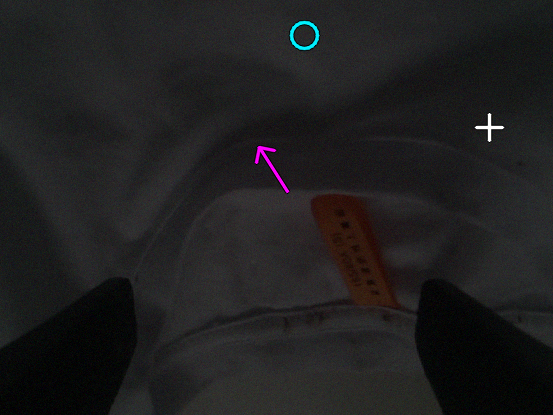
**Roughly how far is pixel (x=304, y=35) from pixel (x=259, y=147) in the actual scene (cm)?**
3.9 centimeters

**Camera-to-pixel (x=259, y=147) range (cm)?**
14.5 centimeters

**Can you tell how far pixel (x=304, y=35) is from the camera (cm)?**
13.8 centimeters

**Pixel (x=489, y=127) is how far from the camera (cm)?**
13.1 centimeters

